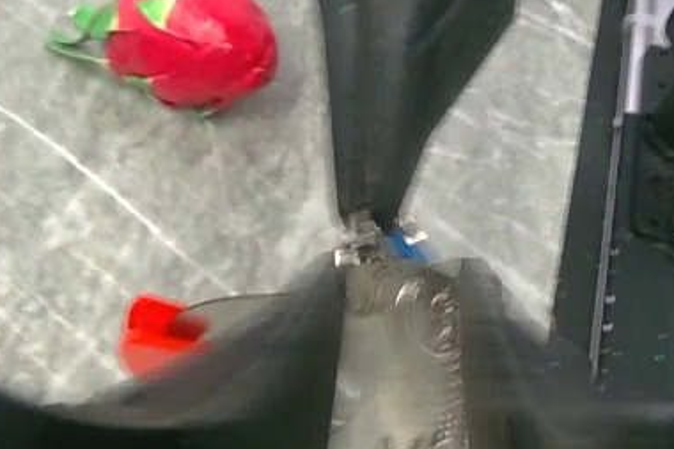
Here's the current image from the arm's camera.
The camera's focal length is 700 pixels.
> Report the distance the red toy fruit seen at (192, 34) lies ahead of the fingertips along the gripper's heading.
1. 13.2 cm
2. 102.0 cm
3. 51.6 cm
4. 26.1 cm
4.
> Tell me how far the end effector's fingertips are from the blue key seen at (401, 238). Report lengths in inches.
0.3 in
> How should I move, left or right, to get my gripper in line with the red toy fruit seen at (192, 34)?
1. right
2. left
2.
